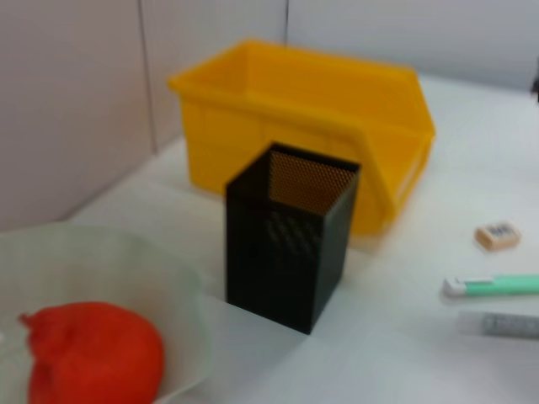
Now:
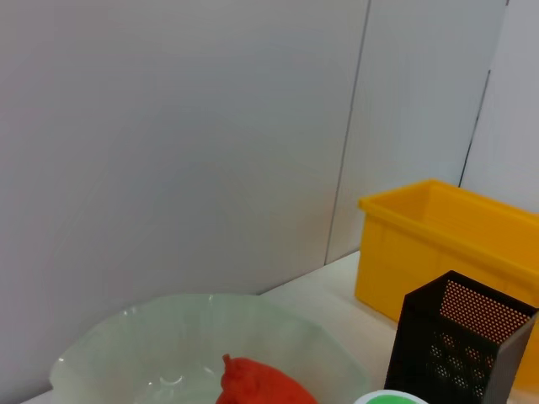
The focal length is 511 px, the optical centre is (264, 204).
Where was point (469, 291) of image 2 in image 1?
[294, 158]
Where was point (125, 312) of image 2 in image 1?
out of view
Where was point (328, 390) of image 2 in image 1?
[166, 303]
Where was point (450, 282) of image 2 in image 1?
[274, 153]
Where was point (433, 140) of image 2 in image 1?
out of view
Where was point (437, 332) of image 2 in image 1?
[263, 216]
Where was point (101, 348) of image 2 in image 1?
out of view
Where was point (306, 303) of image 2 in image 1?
[139, 204]
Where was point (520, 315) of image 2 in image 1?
[345, 171]
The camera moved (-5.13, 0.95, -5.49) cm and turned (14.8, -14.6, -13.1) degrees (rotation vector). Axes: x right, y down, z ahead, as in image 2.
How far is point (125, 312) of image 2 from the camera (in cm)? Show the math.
Match in image 1: out of view, so can't triangulate
Depth by eye: about 41.1 cm
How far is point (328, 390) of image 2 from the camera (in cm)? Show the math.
Match in image 1: (166, 303)
Lens distortion: small
With the camera's turn undone = (166, 303) rotated by (-14.8, 14.6, 13.1) degrees = (258, 434)
Shift in x = 258 - 328 = -70 px
Pixels from centre = 258 - 264 = -6 px
Depth = (focal length * move right - pixels from centre * move ahead) / shift = (511 * (-5.13) - (-6) * (-5.49)) / (-70) = (-2621.43 - 32.94) / (-70) = -2654.37 / (-70) = 37.9 cm
